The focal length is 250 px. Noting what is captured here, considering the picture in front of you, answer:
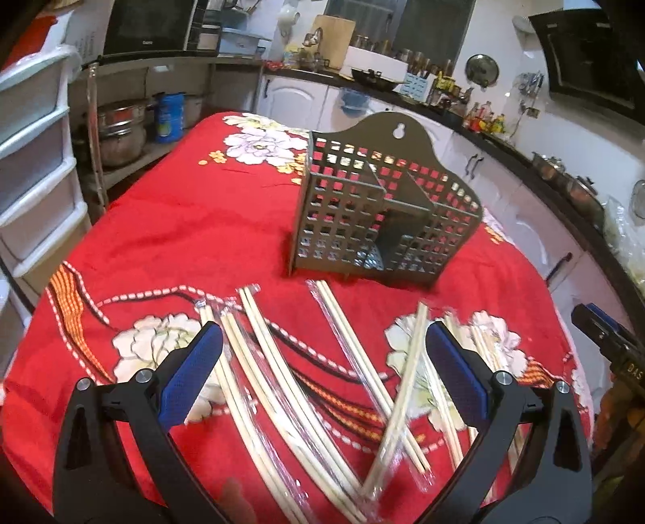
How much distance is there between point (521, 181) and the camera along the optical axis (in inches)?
24.93

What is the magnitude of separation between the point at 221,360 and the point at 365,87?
153.5 cm

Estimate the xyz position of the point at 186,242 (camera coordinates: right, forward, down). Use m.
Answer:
(-0.141, 0.232, -0.015)

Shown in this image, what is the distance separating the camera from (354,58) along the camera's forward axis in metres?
1.480

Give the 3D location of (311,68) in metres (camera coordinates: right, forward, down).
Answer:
(-0.075, 1.455, -1.402)

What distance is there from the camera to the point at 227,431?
12.3 cm

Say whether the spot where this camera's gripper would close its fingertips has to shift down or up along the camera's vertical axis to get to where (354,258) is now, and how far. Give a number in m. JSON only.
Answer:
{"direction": "up", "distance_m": 0.033}

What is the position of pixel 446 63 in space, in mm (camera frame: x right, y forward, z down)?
(997, 1350, -1558)

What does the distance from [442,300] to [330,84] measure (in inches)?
56.96

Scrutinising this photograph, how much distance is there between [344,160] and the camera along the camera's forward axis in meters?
0.246

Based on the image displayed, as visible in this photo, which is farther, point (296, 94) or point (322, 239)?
point (296, 94)

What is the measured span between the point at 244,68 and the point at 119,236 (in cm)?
154.4

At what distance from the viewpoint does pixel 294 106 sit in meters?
1.343

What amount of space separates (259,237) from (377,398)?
0.198 m

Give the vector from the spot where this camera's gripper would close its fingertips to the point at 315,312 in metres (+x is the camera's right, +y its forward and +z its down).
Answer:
(-0.005, 0.082, 0.013)

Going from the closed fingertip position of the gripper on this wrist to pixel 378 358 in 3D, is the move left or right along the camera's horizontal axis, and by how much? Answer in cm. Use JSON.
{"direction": "right", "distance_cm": 4.7}

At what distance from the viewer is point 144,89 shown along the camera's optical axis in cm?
76.0

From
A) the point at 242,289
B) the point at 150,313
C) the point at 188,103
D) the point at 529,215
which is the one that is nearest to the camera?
the point at 150,313

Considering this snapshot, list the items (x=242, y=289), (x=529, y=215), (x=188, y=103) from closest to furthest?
1. (x=242, y=289)
2. (x=529, y=215)
3. (x=188, y=103)

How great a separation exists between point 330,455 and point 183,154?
0.473 metres

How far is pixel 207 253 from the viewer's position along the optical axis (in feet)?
0.756

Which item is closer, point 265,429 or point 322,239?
point 265,429

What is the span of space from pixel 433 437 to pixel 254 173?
1.338 feet

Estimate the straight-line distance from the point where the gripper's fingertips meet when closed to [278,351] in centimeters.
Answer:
6.7

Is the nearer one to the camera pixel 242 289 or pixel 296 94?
pixel 242 289

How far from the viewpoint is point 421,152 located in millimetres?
236

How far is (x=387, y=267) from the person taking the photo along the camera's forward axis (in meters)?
0.253
